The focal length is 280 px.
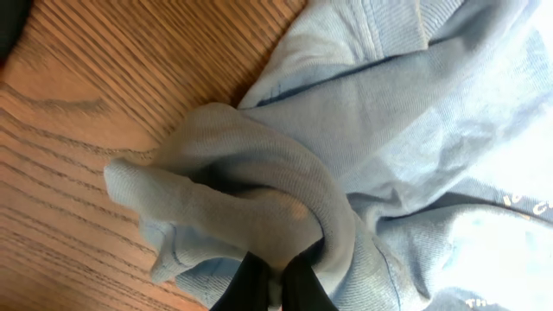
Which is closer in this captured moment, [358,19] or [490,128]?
[358,19]

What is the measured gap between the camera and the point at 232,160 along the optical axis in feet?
0.33

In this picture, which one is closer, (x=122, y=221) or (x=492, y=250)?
(x=122, y=221)

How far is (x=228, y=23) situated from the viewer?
114 millimetres

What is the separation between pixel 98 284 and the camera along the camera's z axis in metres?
0.14

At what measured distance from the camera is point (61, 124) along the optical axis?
0.12 metres

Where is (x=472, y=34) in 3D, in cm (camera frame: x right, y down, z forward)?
(7.9, -4.9, 11.2)

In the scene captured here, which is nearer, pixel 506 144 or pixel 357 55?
pixel 357 55

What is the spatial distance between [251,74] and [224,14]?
26mm

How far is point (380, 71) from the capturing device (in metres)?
0.12

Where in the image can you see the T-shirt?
(251, 180)

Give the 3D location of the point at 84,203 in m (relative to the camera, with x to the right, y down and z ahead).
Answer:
(-0.090, 0.022, 0.129)

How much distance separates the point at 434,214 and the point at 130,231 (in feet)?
0.51

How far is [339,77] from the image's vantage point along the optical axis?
0.12 meters

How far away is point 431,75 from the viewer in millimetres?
116

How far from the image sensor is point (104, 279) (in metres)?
0.14

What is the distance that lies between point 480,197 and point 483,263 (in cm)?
4.0

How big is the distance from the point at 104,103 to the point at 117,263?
8.0cm
